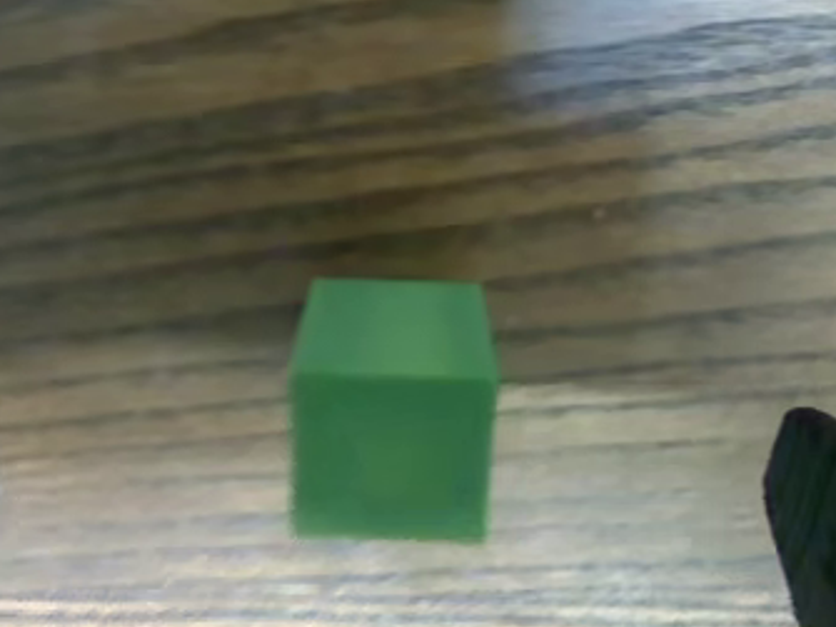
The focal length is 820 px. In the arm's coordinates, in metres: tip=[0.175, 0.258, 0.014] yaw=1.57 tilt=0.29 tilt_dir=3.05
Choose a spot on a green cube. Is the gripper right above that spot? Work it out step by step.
Green cube: pixel (395, 413)
Going straight down, the gripper lands at: (381, 433)
Offset right in the image ≈ 0.001 m
Offset up in the image ≈ 0.003 m
Image right, in the arm's axes = (cos(yaw), sin(yaw)) = (cos(1.57), sin(1.57)) = (0.001, 1.000)
Image up, in the arm's axes = (-sin(yaw), cos(yaw)) = (-1.000, 0.001)
Move = offset right × image right + offset up × image up = 0.001 × (0.001, 1.000) + 0.003 × (-1.000, 0.001) = (-0.003, 0.001) m
Goal = tip + move = (0.175, 0.258) + (-0.003, 0.001) = (0.172, 0.259) m
Distance to move = √((-0.003)² + 0.001²) = 0.003 m
Lined up (within 0.02 m)? 0.003 < 0.02, so yes
